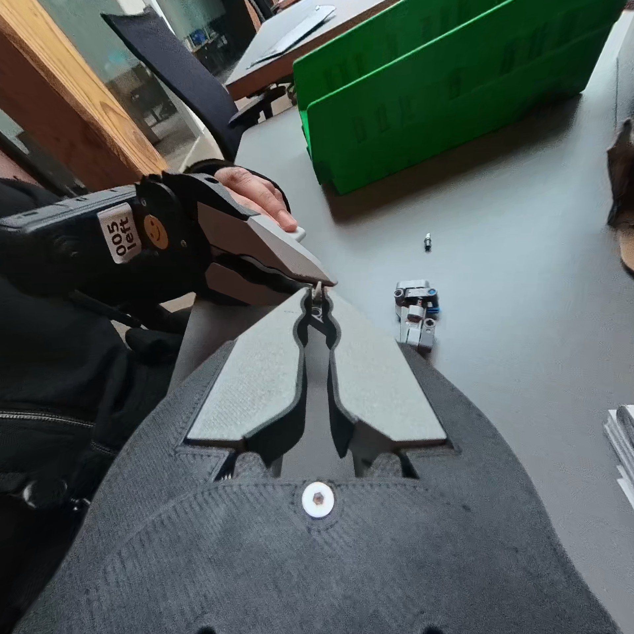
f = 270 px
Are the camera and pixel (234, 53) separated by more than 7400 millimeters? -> no
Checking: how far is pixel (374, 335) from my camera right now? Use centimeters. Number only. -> 9.9
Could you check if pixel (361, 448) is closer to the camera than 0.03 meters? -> no
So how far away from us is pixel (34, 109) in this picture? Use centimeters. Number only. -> 63.9
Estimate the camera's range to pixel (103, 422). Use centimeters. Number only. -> 25.2
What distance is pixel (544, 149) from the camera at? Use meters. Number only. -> 0.250
